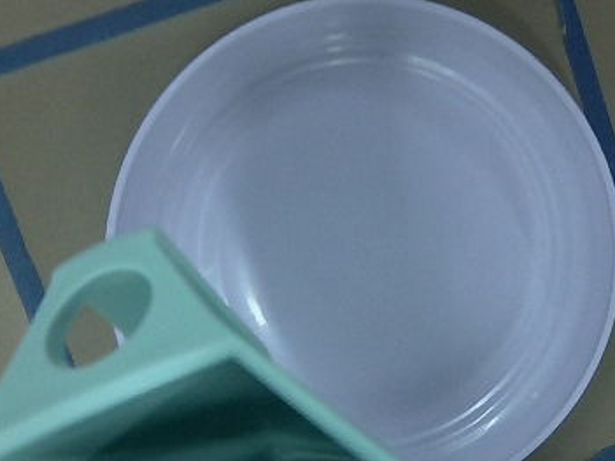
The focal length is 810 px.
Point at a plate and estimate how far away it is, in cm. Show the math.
Pixel: (367, 165)
Edges: (202, 54), (598, 358)
Apparent size = sqrt((598 - 202)^2 + (358 - 54)^2) = 499 px
Physical size ≈ 19.3 cm
Distance = focal length * physical size / apparent size = 810 * 19.3 / 499 = 31.3 cm
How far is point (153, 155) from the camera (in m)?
0.302
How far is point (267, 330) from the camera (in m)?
0.330
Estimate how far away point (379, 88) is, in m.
0.321
